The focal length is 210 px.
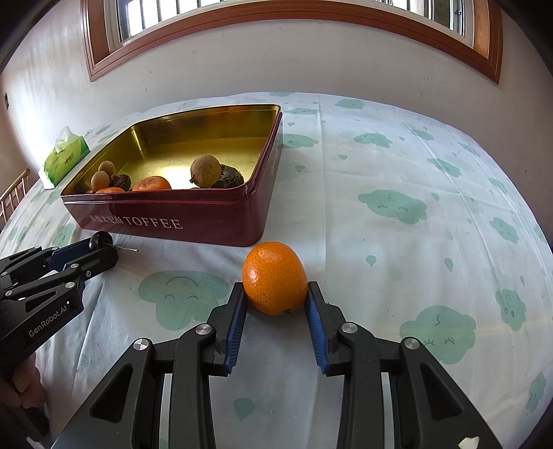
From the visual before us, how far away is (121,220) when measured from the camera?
0.149 m

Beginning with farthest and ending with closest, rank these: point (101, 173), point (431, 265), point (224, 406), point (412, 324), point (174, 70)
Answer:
1. point (174, 70)
2. point (101, 173)
3. point (431, 265)
4. point (412, 324)
5. point (224, 406)

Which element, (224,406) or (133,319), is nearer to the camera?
(224,406)

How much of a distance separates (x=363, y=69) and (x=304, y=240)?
1.881 feet

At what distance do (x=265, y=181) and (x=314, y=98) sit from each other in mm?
372

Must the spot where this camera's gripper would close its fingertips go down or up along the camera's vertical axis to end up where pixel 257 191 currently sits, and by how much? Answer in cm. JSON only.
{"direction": "up", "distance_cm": 6.3}

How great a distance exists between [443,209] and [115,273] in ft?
1.055

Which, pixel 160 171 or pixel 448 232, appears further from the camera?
pixel 160 171

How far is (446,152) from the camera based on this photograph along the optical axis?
0.262 m

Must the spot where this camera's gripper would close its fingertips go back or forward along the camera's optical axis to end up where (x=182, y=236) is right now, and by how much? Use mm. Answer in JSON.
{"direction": "forward", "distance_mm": 25}

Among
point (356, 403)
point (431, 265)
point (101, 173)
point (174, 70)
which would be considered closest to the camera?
point (356, 403)

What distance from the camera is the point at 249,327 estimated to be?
4.57 inches

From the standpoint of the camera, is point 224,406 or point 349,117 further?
point 349,117

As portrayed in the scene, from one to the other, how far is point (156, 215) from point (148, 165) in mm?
162

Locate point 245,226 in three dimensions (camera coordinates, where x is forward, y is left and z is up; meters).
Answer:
(0.140, 0.020, 0.006)

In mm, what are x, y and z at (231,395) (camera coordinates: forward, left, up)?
(89, 24, -87)

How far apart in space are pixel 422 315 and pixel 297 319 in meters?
0.086

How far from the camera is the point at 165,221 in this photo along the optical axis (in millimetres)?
143

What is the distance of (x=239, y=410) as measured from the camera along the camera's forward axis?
8.4 cm

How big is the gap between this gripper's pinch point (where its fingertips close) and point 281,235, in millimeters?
47

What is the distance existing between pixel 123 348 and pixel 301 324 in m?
0.122

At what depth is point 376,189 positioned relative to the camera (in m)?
0.191

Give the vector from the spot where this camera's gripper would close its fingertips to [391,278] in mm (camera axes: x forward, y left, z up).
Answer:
(2, -80, 6)

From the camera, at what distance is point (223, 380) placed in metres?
0.095

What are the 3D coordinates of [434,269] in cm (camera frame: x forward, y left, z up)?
(13.1, -12.6, -2.7)

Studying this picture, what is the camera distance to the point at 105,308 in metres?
0.119

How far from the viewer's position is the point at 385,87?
1.432 feet
